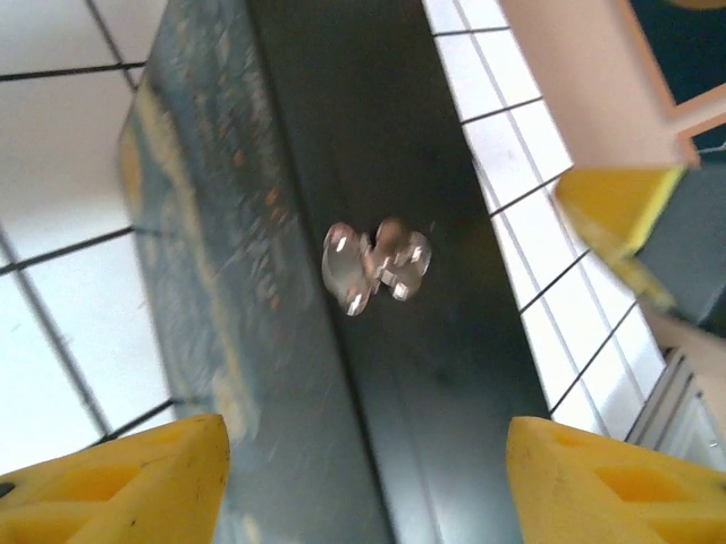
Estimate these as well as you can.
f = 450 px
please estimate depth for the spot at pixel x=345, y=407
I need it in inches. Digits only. 5
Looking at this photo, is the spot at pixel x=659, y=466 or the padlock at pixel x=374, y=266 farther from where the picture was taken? padlock at pixel x=374, y=266
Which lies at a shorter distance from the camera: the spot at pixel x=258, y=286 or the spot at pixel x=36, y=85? spot at pixel x=258, y=286
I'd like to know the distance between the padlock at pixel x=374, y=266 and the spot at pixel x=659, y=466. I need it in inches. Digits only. 3
